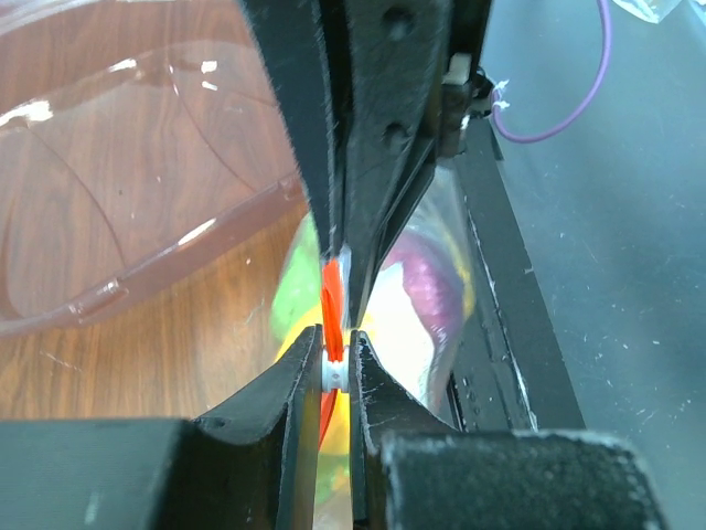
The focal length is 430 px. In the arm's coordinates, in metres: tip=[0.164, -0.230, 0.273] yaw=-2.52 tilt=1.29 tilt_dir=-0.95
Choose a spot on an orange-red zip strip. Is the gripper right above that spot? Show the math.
Orange-red zip strip: pixel (331, 304)
Going straight down, the gripper lands at: (336, 339)
Offset right in the picture ≈ -0.002 m
Offset up in the picture ≈ 0.010 m
Picture right, in the arm's axes = (cos(yaw), sin(yaw)) = (cos(-2.52), sin(-2.52)) = (-0.813, -0.582)
Picture up, in the arm's axes = (-sin(yaw), cos(yaw)) = (0.582, -0.813)
Move = offset right × picture right + offset up × picture up = -0.002 × (-0.813, -0.582) + 0.010 × (0.582, -0.813) = (0.007, -0.007) m
Goal = tip + move = (0.164, -0.230) + (0.007, -0.007) = (0.171, -0.237) m
Length of the move = √(0.007² + (-0.007)²) = 0.010 m
Lined up (within 0.02 m)? 0.010 < 0.02, so yes
